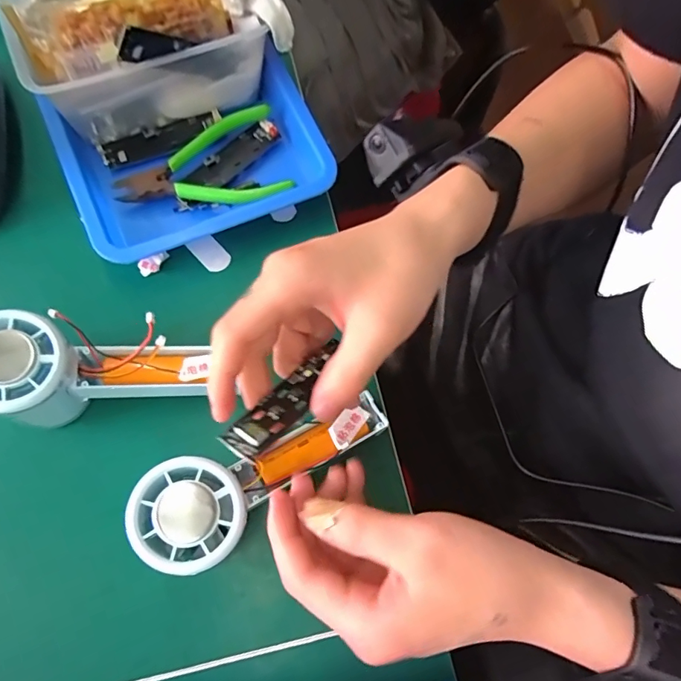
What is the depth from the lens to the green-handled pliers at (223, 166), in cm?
32.8
